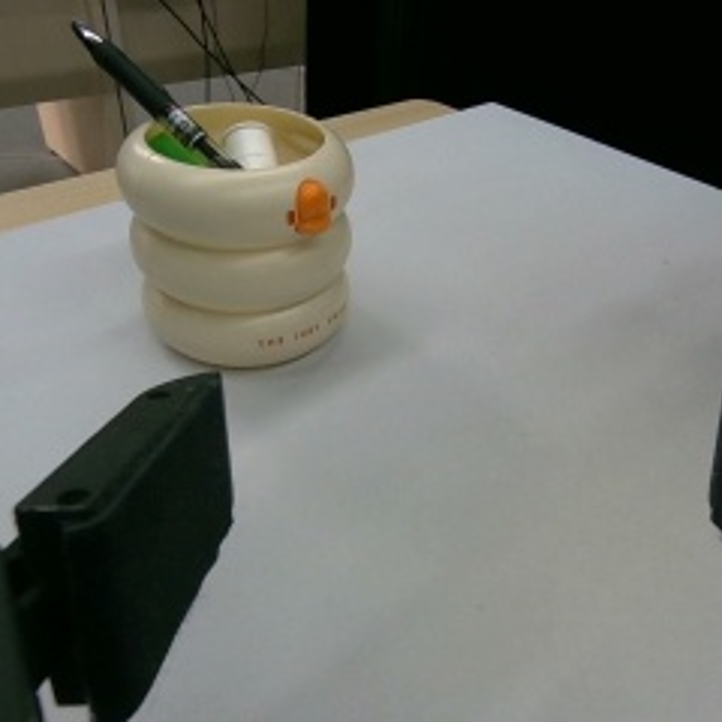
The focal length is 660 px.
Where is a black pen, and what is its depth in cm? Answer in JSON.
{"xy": [112, 61], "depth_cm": 28.4}
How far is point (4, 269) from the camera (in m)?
0.362
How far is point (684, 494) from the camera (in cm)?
28.2
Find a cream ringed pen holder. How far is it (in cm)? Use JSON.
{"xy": [236, 230], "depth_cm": 26.3}
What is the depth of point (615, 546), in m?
0.258
